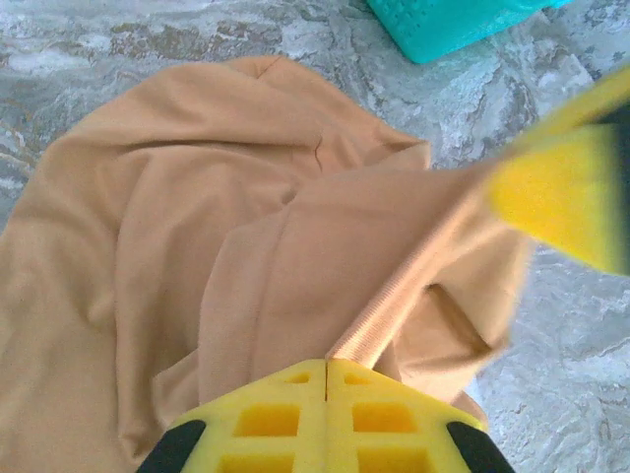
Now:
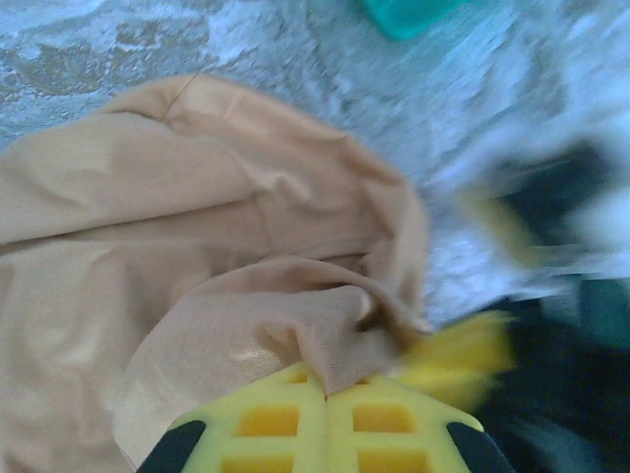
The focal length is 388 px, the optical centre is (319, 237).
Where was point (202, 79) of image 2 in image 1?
[284, 61]
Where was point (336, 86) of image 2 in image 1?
[372, 87]
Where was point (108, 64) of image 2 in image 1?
[210, 45]
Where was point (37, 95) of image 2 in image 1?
[159, 56]
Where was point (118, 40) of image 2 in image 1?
[218, 31]
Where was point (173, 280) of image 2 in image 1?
[262, 186]
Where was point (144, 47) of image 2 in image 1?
[236, 38]
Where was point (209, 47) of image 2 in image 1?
[282, 47]
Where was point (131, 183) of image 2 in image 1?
[236, 113]
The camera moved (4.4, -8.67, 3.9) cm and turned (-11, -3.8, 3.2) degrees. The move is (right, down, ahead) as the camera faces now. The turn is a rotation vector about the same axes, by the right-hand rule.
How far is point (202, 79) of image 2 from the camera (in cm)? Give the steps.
Match in image 1: (284, 61)
Lens distortion: small
Without the rotation = (284, 61) rotated by (11, 3.8, -3.2) degrees = (294, -36)
Parallax in y = -36 - 79 = -115 px
Pixels from centre = -36 - 237 = -273 px
Depth = (focal length * move down - pixels from centre * move ahead) / parallax = (388 * (-8.67) - (-273) * 3.9) / (-115) = (-3363.96 - (-1064.7)) / (-115) = -2299.26 / (-115) = 20.0 cm
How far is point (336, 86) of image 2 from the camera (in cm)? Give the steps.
Match in image 1: (372, 87)
Lens distortion: small
Without the rotation = (372, 87) rotated by (11, 3.8, -3.2) degrees = (394, -13)
Parallax in y = -13 - 86 = -99 px
Pixels from centre = -13 - 237 = -250 px
Depth = (focal length * move down - pixels from centre * move ahead) / parallax = (388 * (-8.67) - (-250) * 3.9) / (-99) = (-3363.96 - (-975)) / (-99) = -2388.96 / (-99) = 24.1 cm
